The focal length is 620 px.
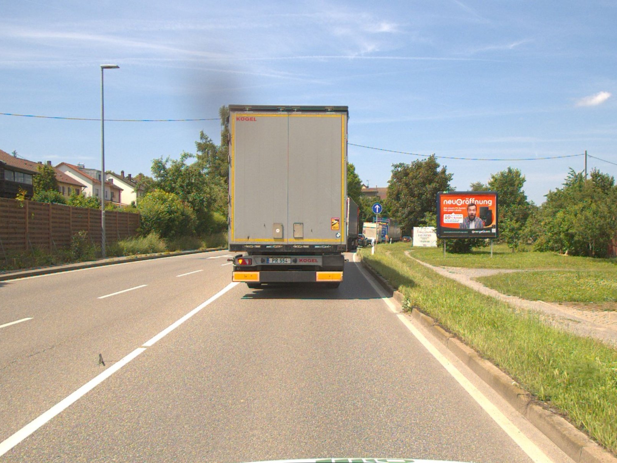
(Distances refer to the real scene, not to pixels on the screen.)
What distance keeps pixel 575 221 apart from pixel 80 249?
91.3 ft

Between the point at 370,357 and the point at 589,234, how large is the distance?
32.5m

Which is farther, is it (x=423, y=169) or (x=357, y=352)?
(x=423, y=169)

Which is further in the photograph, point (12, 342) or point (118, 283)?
point (118, 283)

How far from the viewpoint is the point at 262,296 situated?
1387 cm

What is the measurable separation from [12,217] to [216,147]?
48.8 metres

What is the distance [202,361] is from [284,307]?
17.7 feet

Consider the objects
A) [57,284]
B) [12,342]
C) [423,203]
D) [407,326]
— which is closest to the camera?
[12,342]

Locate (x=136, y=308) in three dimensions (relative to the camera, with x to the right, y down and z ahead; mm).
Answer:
(-3236, 1381, 11855)

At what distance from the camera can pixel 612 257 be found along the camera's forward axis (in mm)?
36543

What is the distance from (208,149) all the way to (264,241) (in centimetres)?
5545

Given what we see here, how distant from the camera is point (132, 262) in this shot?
26.1 metres

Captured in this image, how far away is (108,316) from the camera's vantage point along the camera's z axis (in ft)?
35.4

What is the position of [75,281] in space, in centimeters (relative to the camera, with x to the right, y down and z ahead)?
(-642, 132, 1745)

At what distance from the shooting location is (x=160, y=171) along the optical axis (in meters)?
44.1

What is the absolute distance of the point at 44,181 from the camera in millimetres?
70618

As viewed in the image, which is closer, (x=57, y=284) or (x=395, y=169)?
(x=57, y=284)

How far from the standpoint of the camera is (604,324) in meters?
12.9

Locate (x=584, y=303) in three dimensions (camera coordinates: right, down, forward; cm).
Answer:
(728, 182, 1618)

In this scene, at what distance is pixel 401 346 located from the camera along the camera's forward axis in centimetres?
803

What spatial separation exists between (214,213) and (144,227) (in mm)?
17784

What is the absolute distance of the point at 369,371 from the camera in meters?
6.73

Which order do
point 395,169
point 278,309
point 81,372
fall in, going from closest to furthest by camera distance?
1. point 81,372
2. point 278,309
3. point 395,169
